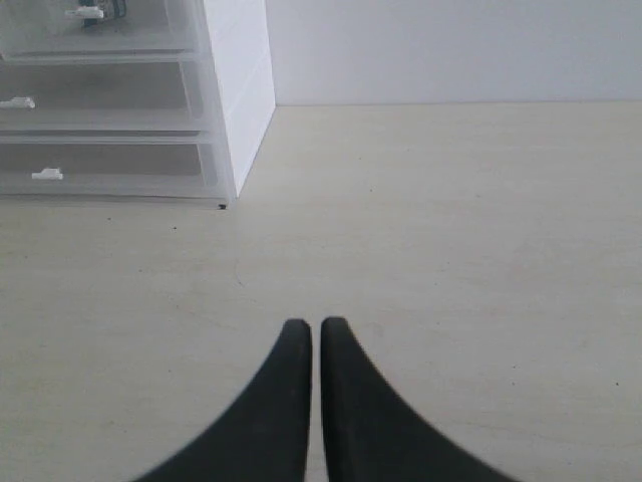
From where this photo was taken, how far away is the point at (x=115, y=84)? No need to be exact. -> Around 43 centimeters.
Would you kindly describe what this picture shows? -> The picture shows the dark tips of a gripper above a largely empty, pale wooden surface, with a grey and white drawer unit at the upper left and a white wall behind.
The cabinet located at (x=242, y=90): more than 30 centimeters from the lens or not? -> Yes.
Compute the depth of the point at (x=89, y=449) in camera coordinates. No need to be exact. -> Around 28 centimeters.
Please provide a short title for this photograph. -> Gripper Above a Bare Surface
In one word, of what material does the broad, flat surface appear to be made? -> Wood
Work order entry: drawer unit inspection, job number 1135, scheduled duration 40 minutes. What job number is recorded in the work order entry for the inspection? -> The recorded job number is 1135.
